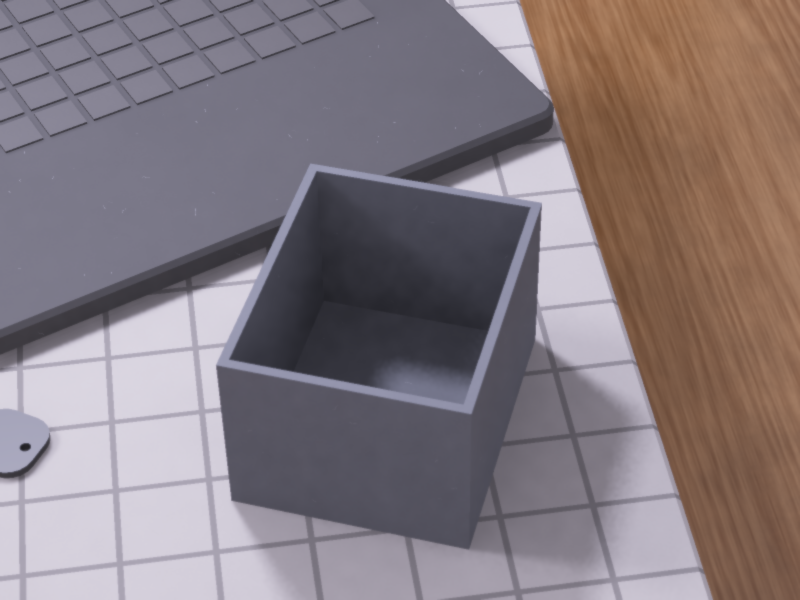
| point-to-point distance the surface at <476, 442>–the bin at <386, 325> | 107 mm |
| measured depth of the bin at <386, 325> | 720 mm |
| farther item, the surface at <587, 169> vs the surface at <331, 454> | the surface at <587, 169> |
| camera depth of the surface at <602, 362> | 709 mm |
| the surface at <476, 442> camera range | 623 mm |
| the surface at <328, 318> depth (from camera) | 723 mm |
